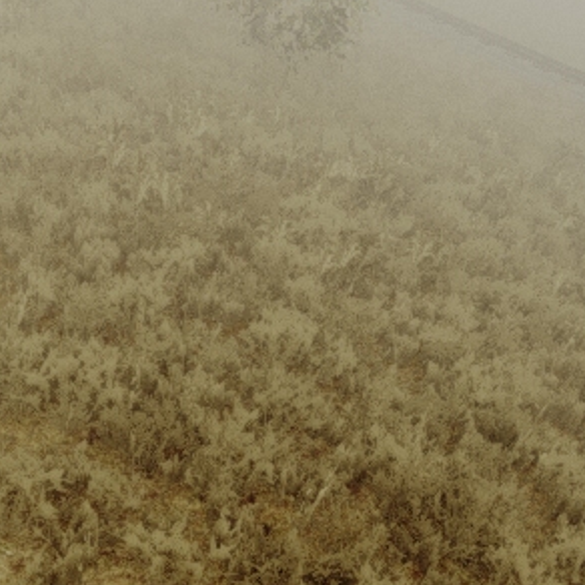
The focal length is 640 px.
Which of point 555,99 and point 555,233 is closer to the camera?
point 555,233

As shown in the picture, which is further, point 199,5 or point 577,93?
point 577,93

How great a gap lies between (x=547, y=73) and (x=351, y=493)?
68.4ft

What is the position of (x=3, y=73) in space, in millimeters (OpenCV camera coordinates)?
(-3667, -2738, 8324)

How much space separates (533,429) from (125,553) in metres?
3.88

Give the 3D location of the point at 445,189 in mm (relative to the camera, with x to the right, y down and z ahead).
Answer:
(2363, -1553, 10090)

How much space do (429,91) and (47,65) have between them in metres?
9.31

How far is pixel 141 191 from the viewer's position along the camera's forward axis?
6.99 m

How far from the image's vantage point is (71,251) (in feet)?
21.9

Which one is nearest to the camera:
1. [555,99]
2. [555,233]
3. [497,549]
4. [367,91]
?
[497,549]

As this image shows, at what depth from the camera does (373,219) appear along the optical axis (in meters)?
8.79

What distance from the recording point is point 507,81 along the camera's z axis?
19744 millimetres

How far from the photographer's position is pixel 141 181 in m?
7.00

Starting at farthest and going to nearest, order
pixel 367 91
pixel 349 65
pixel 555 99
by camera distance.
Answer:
pixel 555 99, pixel 349 65, pixel 367 91

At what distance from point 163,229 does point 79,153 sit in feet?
5.33

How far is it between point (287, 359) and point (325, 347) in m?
0.56

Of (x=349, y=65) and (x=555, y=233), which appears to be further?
(x=349, y=65)

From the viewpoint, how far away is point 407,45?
2024 cm

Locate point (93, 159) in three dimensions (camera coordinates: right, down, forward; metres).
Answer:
(-2.40, -1.57, 7.83)

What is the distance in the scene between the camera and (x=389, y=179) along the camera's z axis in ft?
30.5

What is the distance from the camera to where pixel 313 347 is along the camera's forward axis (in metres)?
5.93

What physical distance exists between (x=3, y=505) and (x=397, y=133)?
31.0 ft

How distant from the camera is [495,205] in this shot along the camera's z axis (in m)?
11.0
